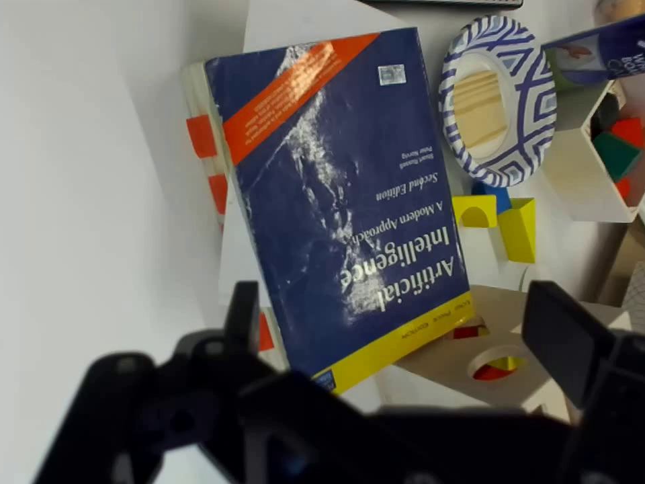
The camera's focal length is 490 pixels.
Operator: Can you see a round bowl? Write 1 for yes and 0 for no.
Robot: 1
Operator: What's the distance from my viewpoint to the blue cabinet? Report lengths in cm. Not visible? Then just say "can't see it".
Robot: can't see it
